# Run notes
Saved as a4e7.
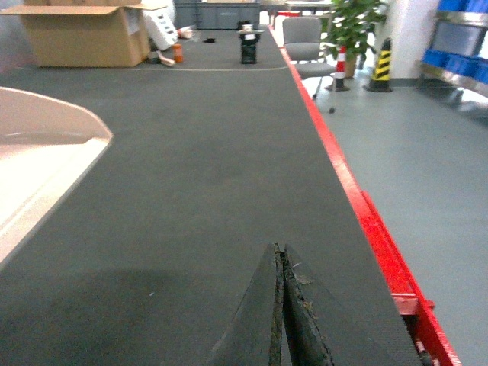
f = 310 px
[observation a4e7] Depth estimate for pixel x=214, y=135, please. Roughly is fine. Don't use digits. seventy-eight centimetres
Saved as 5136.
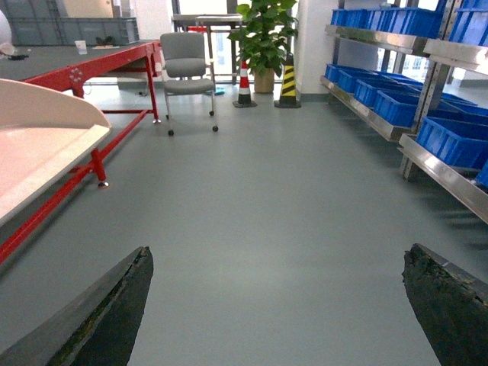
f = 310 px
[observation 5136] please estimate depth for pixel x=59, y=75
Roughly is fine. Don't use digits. one hundred sixty centimetres
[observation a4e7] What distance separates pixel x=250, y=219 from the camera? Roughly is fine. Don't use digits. forty-nine centimetres
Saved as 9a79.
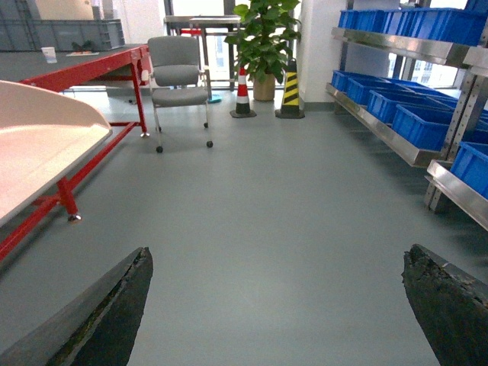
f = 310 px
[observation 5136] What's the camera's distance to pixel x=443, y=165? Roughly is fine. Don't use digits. one hundred sixty centimetres
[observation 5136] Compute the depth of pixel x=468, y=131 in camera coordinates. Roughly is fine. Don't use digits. one hundred seventy-four centimetres
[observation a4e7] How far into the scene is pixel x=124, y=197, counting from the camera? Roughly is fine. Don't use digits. fifty-four centimetres
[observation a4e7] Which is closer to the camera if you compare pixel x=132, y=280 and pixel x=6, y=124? pixel x=6, y=124
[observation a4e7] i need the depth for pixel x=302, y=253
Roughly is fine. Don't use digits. forty-two centimetres
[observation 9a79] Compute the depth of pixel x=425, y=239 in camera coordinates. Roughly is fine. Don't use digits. one hundred sixty-six centimetres
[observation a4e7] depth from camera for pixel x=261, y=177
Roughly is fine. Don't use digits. sixty centimetres
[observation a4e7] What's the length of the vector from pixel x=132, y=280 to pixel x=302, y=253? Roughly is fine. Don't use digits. twenty-three centimetres
